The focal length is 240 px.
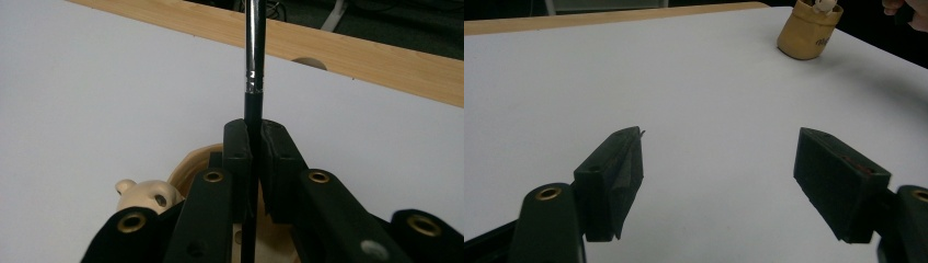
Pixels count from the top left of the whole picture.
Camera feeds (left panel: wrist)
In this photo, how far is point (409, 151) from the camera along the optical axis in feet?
0.653

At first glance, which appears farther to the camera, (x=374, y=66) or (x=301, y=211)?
(x=374, y=66)

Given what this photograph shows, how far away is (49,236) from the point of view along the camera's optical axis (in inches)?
7.33

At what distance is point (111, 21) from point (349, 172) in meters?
0.372

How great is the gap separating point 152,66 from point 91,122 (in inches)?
3.73

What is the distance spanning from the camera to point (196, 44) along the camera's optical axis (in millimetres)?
304

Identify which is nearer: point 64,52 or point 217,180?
point 217,180

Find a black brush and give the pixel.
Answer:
(253, 66)

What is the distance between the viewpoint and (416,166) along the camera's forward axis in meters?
0.191

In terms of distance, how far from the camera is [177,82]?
26.8 cm

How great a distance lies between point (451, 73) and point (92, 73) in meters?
0.421

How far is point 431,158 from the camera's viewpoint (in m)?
0.194

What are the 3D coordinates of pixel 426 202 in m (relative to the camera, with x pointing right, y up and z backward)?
(0.144, -0.052, -0.175)

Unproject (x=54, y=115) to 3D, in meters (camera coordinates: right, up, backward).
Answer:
(-0.193, 0.017, -0.257)

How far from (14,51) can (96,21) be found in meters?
0.114

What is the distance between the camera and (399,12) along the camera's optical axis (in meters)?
1.414

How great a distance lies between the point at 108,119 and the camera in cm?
24.8

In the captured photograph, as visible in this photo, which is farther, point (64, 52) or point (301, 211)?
point (64, 52)
